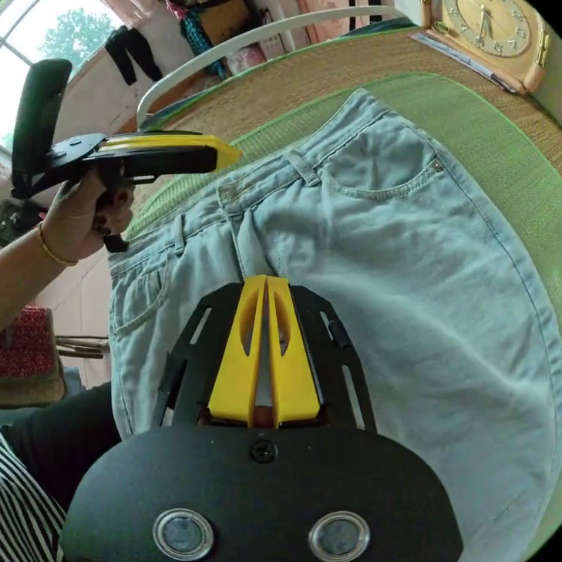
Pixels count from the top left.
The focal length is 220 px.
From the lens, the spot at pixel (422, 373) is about 15.7 centimeters away.
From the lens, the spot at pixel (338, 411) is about 6.0 centimeters away.
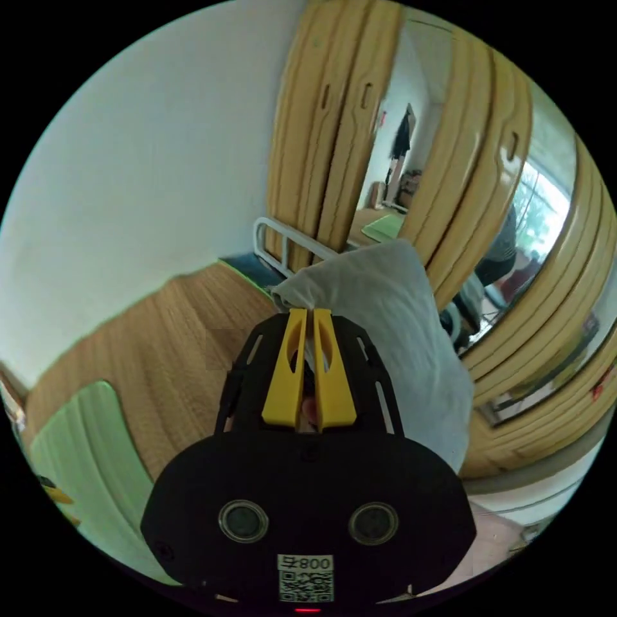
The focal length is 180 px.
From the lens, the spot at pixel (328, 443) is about 4.7 centimeters away.
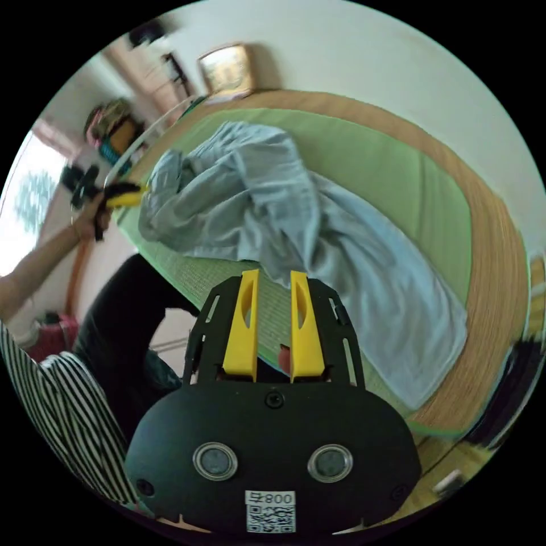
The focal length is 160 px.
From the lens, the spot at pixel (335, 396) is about 4.5 centimeters away.
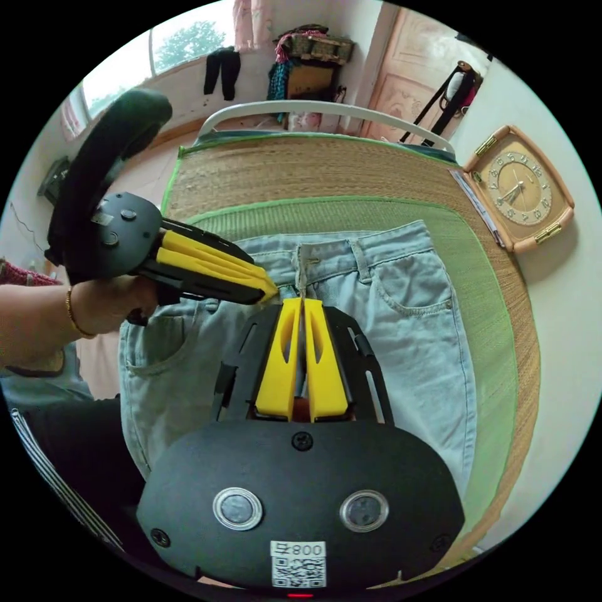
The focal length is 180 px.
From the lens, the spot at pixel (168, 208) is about 24.4 centimeters away.
